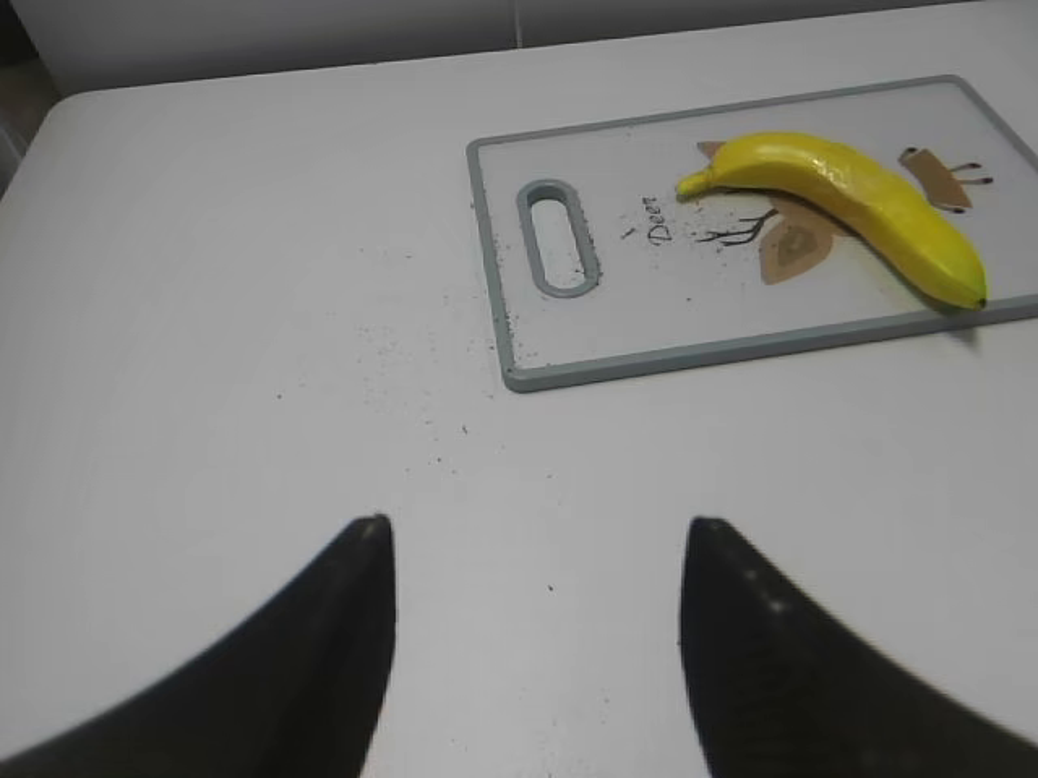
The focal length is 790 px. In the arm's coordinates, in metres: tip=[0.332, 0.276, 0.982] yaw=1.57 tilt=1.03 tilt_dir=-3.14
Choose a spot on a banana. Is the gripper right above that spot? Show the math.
Banana: pixel (834, 177)
Going straight down, the gripper lands: below the picture
Error right in the picture ≈ 0.176 m
Error up in the picture ≈ 0.330 m
Picture right, in the arm's axes = (cos(yaw), sin(yaw)) = (cos(1.57), sin(1.57)) = (0.001, 1.000)
Picture up, in the arm's axes = (-sin(yaw), cos(yaw)) = (-1.000, 0.001)
Move = error right * picture right + error up * picture up = 0.176 * (0.001, 1.000) + 0.330 * (-1.000, 0.001) = (-0.330, 0.176) m
New position = tip + move = (0.332, 0.276) + (-0.330, 0.176) = (0.002, 0.452) m
Length of the move = sqrt((-0.330)^2 + 0.176^2) = 0.374 m
Lined up (within 0.02 m)? 0.374 >= 0.02, so no
